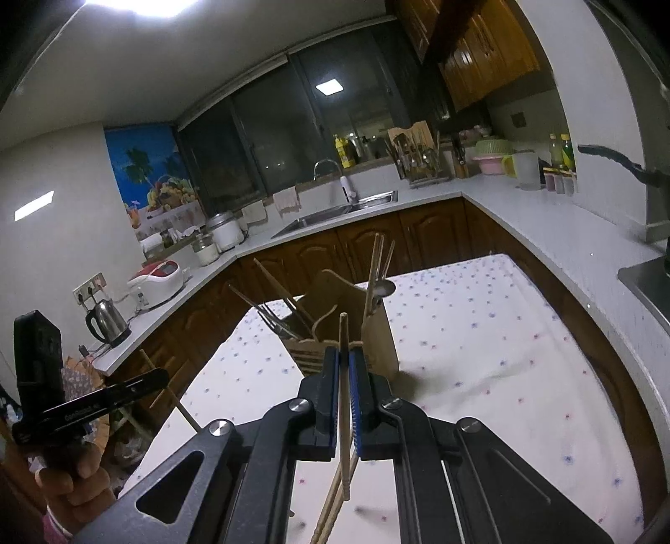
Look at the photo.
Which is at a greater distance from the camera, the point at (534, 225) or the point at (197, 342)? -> point at (197, 342)
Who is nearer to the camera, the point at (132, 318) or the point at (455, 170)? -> point at (132, 318)
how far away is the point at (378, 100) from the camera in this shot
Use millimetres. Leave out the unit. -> 1566
